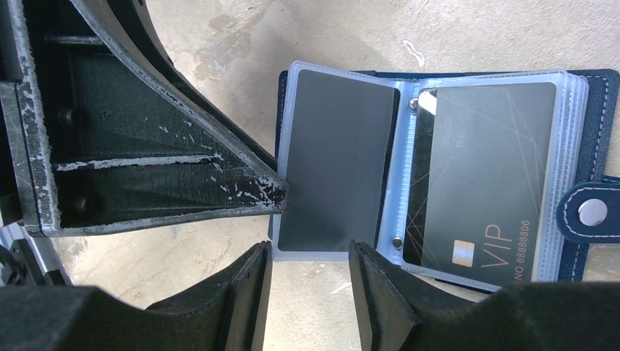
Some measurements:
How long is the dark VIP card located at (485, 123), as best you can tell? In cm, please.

Around 8.5 centimetres

